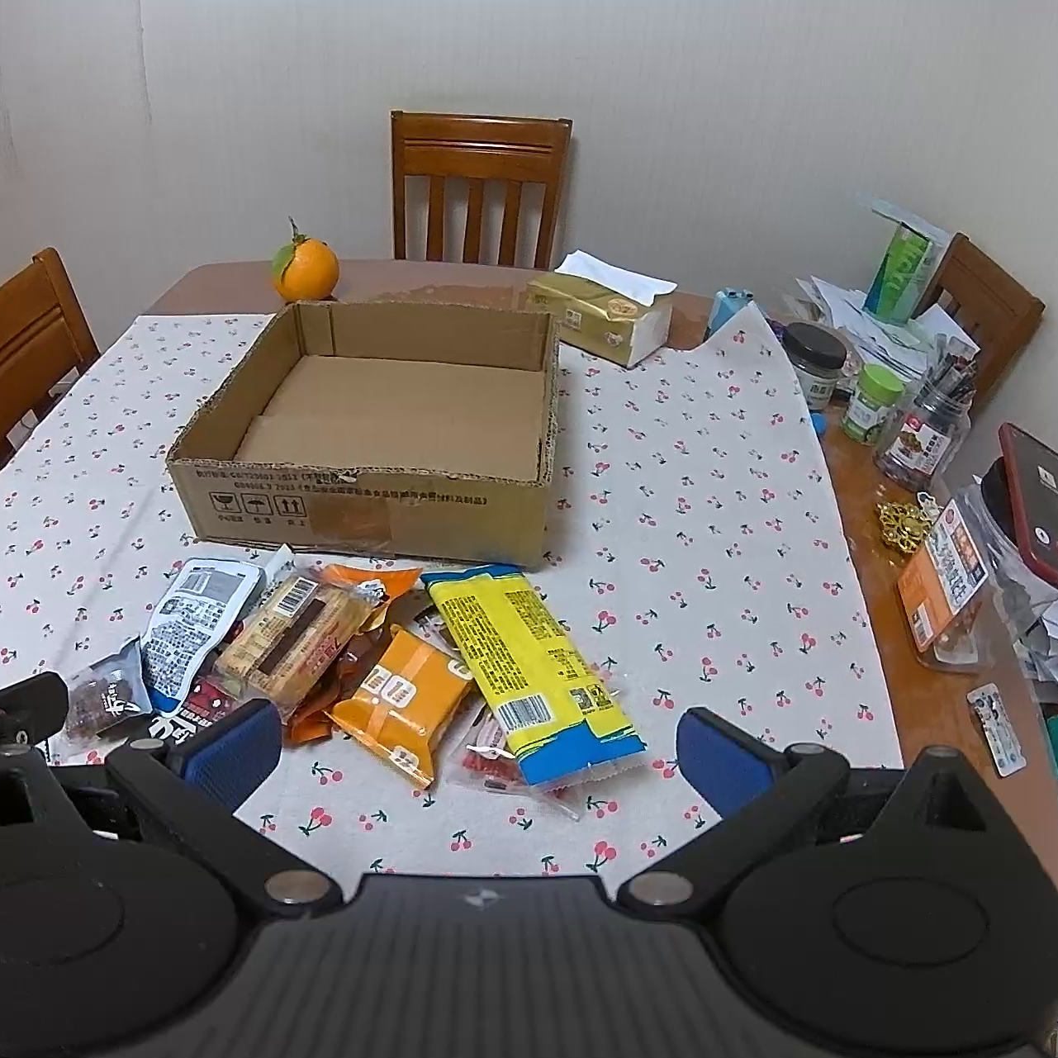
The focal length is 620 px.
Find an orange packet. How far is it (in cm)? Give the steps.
Pixel: (399, 714)
Endpoints: (376, 753), (447, 655)
Size in the image = √((447 − 376)² + (753 − 655)²) = 121 px
True size ≈ 6.7 cm
Distance = focal length × true size ÷ size in the image = 620 × 6.7 ÷ 121 = 34.3 cm
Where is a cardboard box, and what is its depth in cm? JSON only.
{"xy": [367, 426], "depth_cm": 49.3}
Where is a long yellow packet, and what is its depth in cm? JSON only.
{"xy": [554, 709], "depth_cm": 30.1}
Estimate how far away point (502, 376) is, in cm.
55.2
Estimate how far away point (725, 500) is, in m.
0.475
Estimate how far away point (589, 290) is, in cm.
58.7
